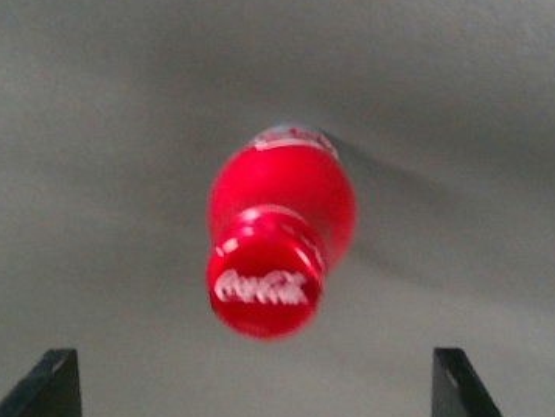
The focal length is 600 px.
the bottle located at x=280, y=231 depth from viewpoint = 145 mm
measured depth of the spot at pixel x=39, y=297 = 335 mm
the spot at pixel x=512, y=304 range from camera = 327 mm
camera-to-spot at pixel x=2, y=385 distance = 344 mm
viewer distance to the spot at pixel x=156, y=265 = 329 mm
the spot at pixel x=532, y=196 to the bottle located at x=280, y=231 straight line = 218 mm
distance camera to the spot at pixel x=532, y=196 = 316 mm
